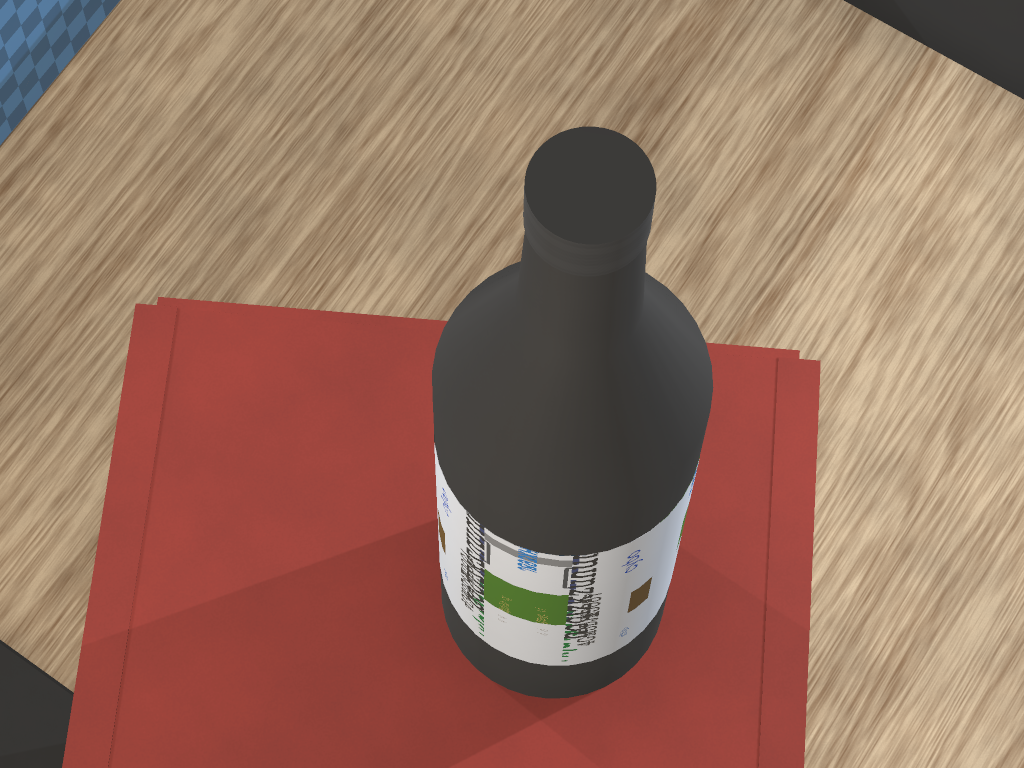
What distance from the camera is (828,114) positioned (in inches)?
60.58

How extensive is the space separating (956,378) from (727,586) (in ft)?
2.186

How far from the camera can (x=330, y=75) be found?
1545mm

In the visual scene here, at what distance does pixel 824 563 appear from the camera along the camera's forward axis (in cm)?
142.6

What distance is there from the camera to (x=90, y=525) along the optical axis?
1.429 meters

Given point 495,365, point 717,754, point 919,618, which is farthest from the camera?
point 919,618

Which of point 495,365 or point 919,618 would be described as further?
point 919,618

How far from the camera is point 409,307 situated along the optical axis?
1.485 m

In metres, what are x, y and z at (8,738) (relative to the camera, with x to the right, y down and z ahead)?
(-0.280, 0.197, 1.368)

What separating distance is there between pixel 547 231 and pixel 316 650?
0.308m

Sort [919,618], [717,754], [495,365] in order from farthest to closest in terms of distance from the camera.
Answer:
1. [919,618]
2. [717,754]
3. [495,365]

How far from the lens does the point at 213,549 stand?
0.840 metres

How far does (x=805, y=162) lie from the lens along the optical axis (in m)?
1.526

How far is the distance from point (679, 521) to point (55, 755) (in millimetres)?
736

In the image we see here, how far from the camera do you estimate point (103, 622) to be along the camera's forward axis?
82.9 centimetres

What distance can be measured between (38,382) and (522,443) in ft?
2.869

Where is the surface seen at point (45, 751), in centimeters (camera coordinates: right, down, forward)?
(-25.9, 20.4, 136.5)

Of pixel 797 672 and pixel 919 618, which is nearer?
pixel 797 672

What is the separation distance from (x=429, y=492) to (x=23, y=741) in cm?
59.5

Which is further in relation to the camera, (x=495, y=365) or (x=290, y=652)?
(x=290, y=652)

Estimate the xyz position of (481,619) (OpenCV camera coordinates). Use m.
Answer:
(-0.010, 0.073, 0.768)

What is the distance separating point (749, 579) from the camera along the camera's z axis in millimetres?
838

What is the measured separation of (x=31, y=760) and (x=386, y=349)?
585mm
